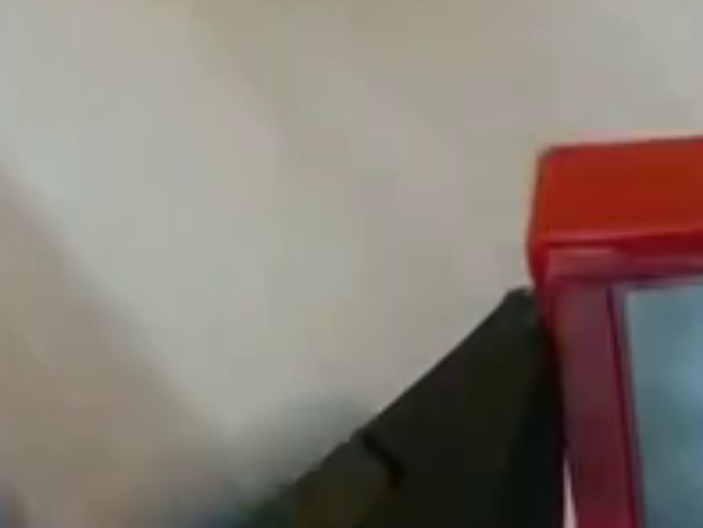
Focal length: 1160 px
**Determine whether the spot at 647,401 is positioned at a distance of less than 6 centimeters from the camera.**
No.

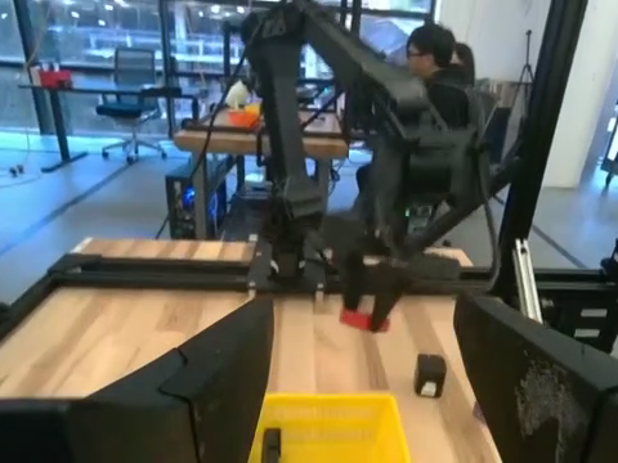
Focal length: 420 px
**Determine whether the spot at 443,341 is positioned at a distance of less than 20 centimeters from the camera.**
No.

